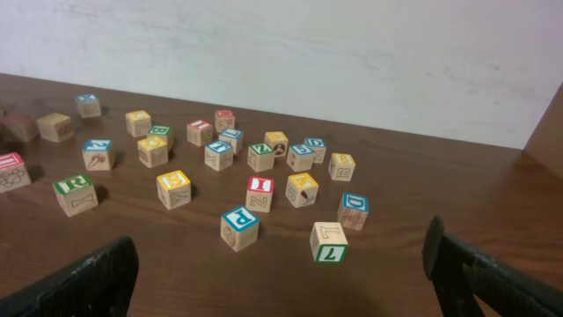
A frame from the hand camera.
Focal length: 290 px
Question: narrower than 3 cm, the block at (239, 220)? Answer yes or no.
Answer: no

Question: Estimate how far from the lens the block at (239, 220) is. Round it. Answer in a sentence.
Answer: The block at (239, 220) sits about 29 cm away.

